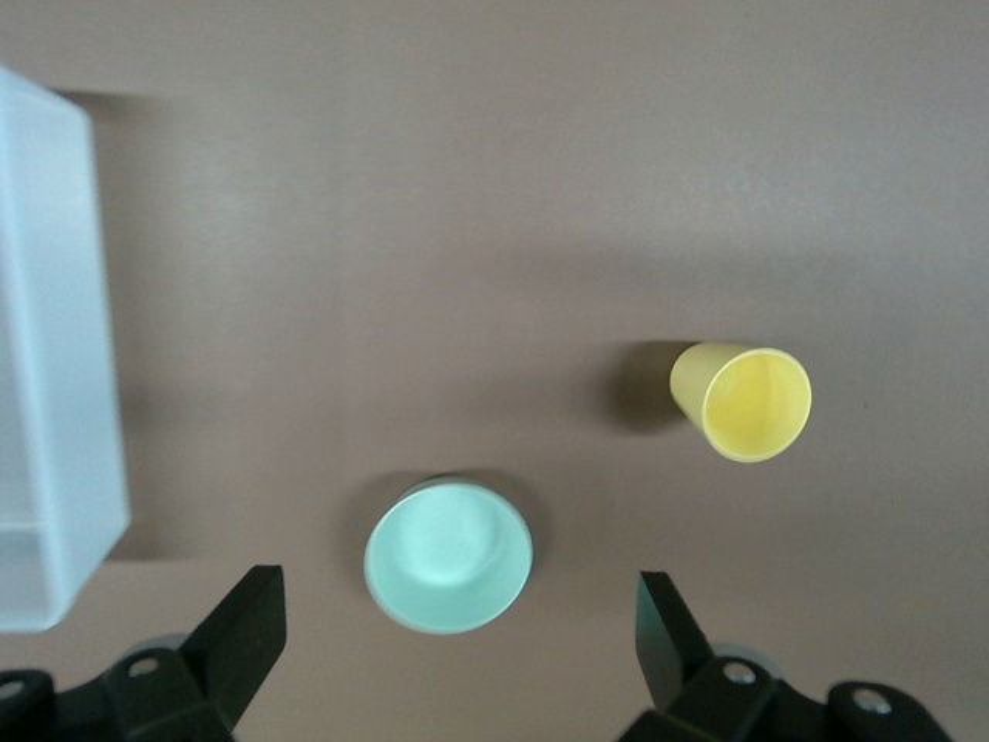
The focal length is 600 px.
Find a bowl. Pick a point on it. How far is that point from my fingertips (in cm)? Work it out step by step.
Where the fingertips would meet: at (461, 604), depth ≈ 16.4 cm
Bowl: at (448, 554), depth ≈ 47.4 cm
Forward = object depth − fingertip depth = 47.4 − 16.4 = 31.0 cm
Right of the fingertips ≈ -3.0 cm
Down from the fingertips ≈ 7.8 cm
Total distance = √(forward² + right² + down²) = √(31.0² + (-3.0)² + 7.8²) = 32.1 cm
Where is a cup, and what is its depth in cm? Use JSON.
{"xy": [742, 401], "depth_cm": 44.1}
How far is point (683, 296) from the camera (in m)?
0.45
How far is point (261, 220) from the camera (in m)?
0.40
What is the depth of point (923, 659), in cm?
55.2
